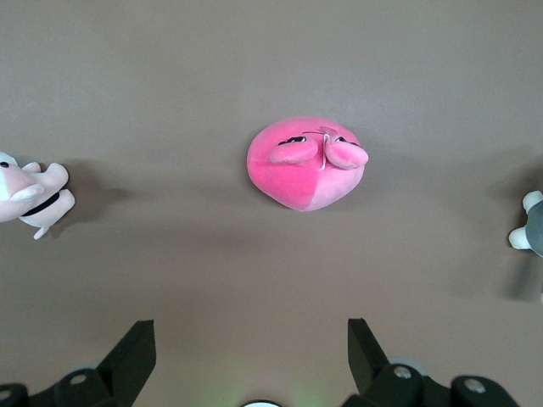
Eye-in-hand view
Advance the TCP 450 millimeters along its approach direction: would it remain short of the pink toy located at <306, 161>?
no

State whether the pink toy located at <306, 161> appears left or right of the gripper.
Right, I think.

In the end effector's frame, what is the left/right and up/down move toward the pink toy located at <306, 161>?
It's 59 millimeters right and 85 millimeters up in the gripper's frame.

